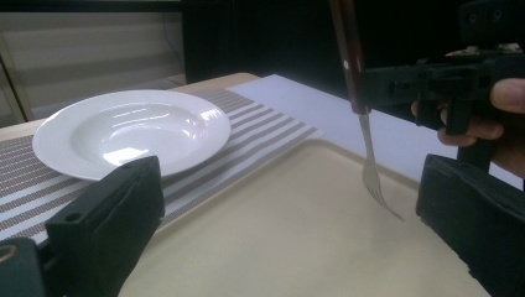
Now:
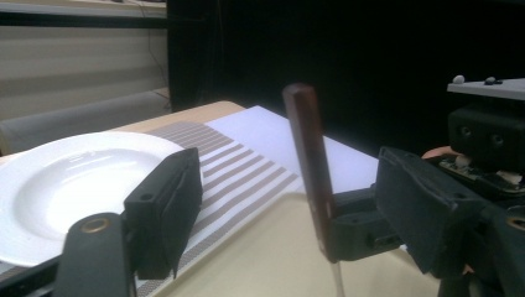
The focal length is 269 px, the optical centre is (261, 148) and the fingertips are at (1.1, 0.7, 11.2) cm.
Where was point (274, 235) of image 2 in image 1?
[298, 172]
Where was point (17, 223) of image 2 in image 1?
[75, 153]
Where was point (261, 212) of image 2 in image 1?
[285, 153]
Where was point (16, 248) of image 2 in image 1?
[78, 169]
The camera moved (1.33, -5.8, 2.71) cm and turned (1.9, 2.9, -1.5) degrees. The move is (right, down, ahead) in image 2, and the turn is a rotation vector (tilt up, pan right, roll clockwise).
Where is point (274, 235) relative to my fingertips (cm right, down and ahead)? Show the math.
Match in image 1: (298, 172)
Lens distortion: small
With the camera's turn undone = (298, 172) rotated by (-1.9, -2.9, 1.5) degrees = (284, 182)
Disparity in y = 182 - 235 = -53 px
Pixels from centre = 182 - 148 = 34 px
Depth = (focal length × move down - pixels from centre × move ahead) / disparity = (269 × (-5.8) - 34 × 2.71) / (-53) = (-1560.2 - 92.14) / (-53) = -1652.34 / (-53) = 31.2 cm
Right of the camera = (x - centre x) × depth / focal length = (274 - 261) × 31.2 / 269 = 1.5 cm
Down from the camera = (y - centre y) × depth / focal length = (235 - 148) × 31.2 / 269 = 10.1 cm
From the fingertips = (right, down, depth) - fingertips = (1.5, 10.1, 31.2) - (1.1, 0.7, 11.2) = (0.4, 9.4, 20.0) cm
Between the fingers? no
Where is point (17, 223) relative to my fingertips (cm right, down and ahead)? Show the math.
Match in image 1: (75, 153)
Lens distortion: small
With the camera's turn undone = (75, 153) rotated by (-1.9, -2.9, 1.5) degrees = (54, 157)
Disparity in y = 157 - 223 = -66 px
Pixels from centre = 157 - 148 = 9 px
Depth = (focal length × move down - pixels from centre × move ahead) / disparity = (269 × (-5.8) - 9 × 2.71) / (-66) = (-1560.2 - 24.39) / (-66) = -1584.59 / (-66) = 24.0 cm
Right of the camera ≈ -22.0 cm
Down from the camera ≈ 6.8 cm
From the fingertips = (right, down, depth) - fingertips = (-22.0, 6.8, 24.0) - (1.1, 0.7, 11.2) = (-23.1, 6.1, 12.8) cm
Between the fingers? no
